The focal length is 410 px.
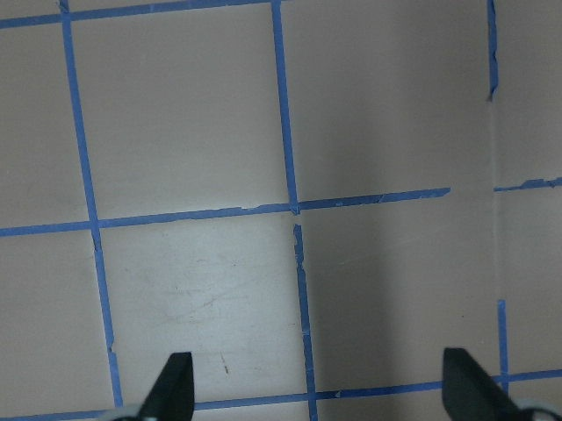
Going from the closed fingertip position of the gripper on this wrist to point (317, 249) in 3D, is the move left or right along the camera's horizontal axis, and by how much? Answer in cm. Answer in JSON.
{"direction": "right", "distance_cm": 2.8}

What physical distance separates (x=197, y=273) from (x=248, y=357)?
12.3 cm

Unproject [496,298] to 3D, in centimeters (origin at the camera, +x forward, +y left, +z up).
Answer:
(49.6, -26.0, -10.6)

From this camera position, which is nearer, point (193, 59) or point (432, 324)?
point (193, 59)

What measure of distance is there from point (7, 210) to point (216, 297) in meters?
0.27

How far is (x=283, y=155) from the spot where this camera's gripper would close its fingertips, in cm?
34.2

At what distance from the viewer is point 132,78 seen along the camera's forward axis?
0.47 meters

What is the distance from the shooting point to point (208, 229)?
48.7 cm

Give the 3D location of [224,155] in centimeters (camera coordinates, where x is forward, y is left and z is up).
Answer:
(47.8, 6.9, 6.6)

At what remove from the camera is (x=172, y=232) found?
48.7 cm

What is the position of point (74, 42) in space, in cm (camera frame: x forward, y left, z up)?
(46.5, 23.9, 19.4)

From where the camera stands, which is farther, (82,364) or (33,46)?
(82,364)

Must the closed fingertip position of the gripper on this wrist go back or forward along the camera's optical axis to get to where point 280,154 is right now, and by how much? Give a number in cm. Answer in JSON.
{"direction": "forward", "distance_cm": 31.8}

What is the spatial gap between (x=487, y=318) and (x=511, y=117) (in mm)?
244

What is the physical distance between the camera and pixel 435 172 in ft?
1.58

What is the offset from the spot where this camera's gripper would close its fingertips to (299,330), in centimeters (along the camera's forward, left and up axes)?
(34.0, -0.8, -8.8)

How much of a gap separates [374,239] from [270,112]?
0.637ft

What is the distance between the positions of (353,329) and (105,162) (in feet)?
1.18

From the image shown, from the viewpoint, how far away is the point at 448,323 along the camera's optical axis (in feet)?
1.64

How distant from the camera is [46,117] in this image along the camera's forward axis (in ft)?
1.55

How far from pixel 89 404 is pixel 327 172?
414 millimetres

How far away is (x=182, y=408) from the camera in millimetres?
131

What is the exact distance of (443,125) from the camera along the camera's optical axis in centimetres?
47.5

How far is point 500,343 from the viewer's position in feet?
1.65

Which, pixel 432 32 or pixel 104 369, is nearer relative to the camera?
pixel 432 32
